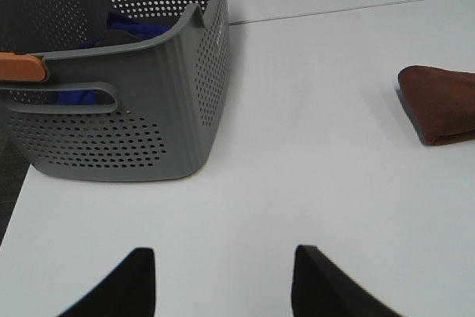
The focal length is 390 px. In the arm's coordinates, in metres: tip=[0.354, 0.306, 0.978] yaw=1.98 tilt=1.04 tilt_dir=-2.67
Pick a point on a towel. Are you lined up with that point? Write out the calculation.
Towel: at (441, 103)
Going straight down, the gripper lands: below the picture
Gap right in the picture ~ 0.236 m
Gap up in the picture ~ 0.290 m
Picture right, in the arm's axes = (cos(yaw), sin(yaw)) = (cos(1.98), sin(1.98)) = (-0.398, 0.917)
Picture up, in the arm's axes = (-sin(yaw), cos(yaw)) = (-0.917, -0.398)
Move = gap right * picture right + gap up * picture up = 0.236 * (-0.398, 0.917) + 0.290 * (-0.917, -0.398) = (-0.360, 0.101) m
New position = tip + move = (0.354, 0.306) + (-0.360, 0.101) = (-0.006, 0.407) m
Length of the move = sqrt((-0.360)**2 + 0.101**2) = 0.374 m
Lined up (within 0.02 m)? 0.374 >= 0.02, so no
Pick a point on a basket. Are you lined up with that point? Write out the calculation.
Basket: at (113, 119)
Going straight down, the gripper lands: below the picture
Gap right in the picture ~ -0.121 m
Gap up in the picture ~ 0.232 m
Picture right, in the arm's axes = (cos(yaw), sin(yaw)) = (cos(1.98), sin(1.98)) = (-0.398, 0.917)
Picture up, in the arm's axes = (-sin(yaw), cos(yaw)) = (-0.917, -0.398)
Move = gap right * picture right + gap up * picture up = -0.121 * (-0.398, 0.917) + 0.232 * (-0.917, -0.398) = (-0.165, -0.203) m
New position = tip + move = (0.354, 0.306) + (-0.165, -0.203) = (0.189, 0.103) m
Length of the move = sqrt((-0.165)**2 + (-0.203)**2) = 0.262 m
Lined up (within 0.02 m)? 0.262 >= 0.02, so no
